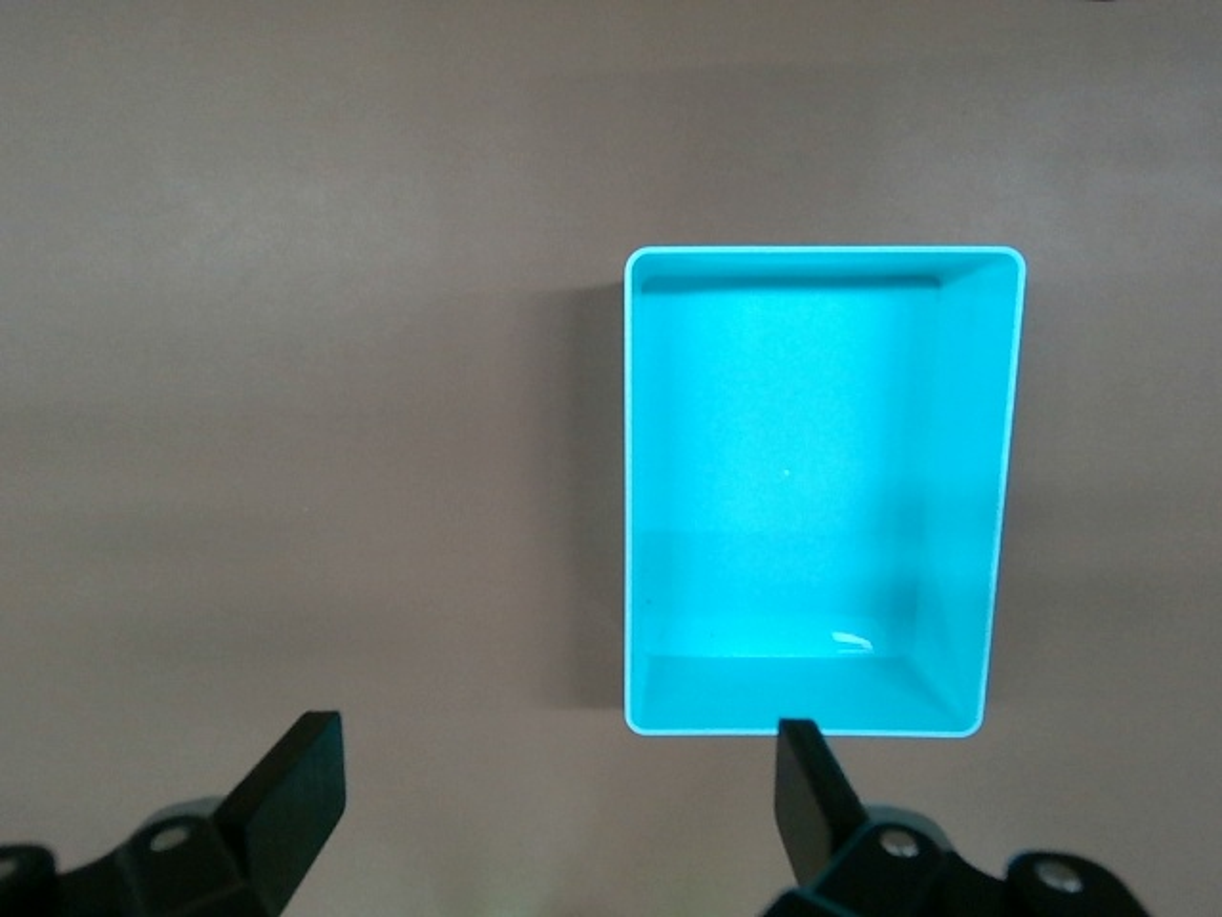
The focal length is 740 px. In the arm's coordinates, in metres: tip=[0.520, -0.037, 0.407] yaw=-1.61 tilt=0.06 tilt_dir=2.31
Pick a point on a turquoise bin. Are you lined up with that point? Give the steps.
Turquoise bin: at (821, 392)
Spot straight below the gripper: (618, 456)
Error right in the image ≈ 0.151 m
Error up in the image ≈ 0.047 m
Image right, in the arm's axes = (cos(yaw), sin(yaw)) = (cos(-1.61), sin(-1.61)) = (-0.039, -0.999)
Image up, in the arm's axes = (-sin(yaw), cos(yaw)) = (0.999, -0.039)
Move = error right × image right + error up × image up = 0.151 × (-0.039, -0.999) + 0.047 × (0.999, -0.039) = (0.041, -0.153) m
Goal = tip + move = (0.520, -0.037) + (0.041, -0.153) = (0.561, -0.190) m
Distance to move = √(0.041² + (-0.153)²) = 0.158 m
Lined up (within 0.02 m)? 0.158 ≥ 0.02, so no
